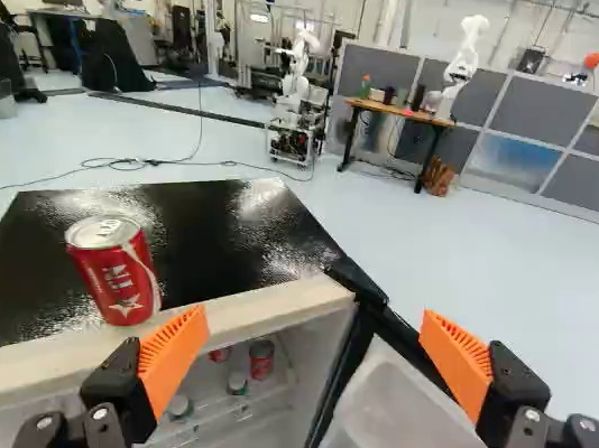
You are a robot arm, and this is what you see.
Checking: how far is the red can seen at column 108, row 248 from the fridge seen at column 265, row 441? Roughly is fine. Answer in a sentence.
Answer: I'd say 81 cm.
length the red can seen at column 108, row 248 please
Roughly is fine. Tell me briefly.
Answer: 13 cm end to end.
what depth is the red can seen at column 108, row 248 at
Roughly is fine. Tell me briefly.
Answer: Maybe 27 cm.
